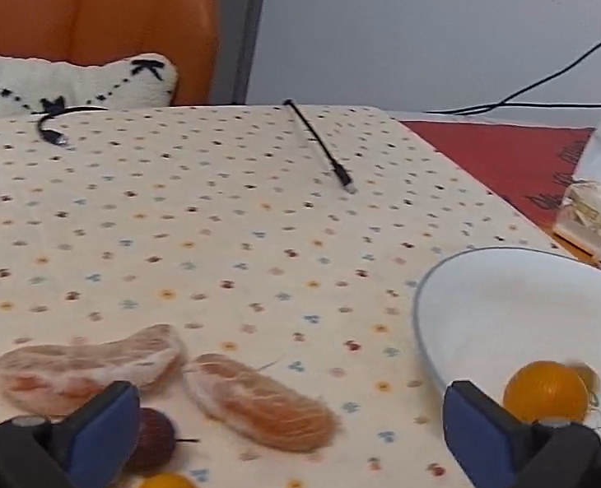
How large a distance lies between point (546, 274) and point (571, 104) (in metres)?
0.725

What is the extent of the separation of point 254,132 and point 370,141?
11.5 cm

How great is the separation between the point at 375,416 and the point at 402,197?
24.8cm

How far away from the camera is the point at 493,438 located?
113 mm

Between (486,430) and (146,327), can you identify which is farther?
(146,327)

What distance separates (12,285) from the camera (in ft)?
1.007

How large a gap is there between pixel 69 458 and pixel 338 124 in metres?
0.542

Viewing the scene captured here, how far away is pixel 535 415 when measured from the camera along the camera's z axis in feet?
0.796

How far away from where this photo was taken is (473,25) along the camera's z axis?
3.713 feet

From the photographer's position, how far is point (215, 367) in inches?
10.28

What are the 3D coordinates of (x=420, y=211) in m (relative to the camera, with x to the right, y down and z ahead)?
(0.095, -0.026, 0.479)

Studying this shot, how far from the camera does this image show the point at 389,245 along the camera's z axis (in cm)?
42.4

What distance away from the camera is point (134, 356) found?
0.258 metres

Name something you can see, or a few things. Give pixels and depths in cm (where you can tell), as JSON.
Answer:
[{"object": "dark red fruit", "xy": [152, 439]}, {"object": "plate", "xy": [507, 298], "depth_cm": 35.5}, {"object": "orange chair", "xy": [72, 1], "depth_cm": 85.7}]

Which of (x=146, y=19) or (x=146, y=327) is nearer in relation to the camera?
(x=146, y=327)

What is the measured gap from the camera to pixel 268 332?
31.9 cm

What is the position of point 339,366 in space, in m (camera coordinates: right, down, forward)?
(0.020, 0.062, 0.308)

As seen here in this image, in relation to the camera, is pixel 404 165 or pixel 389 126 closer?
pixel 404 165
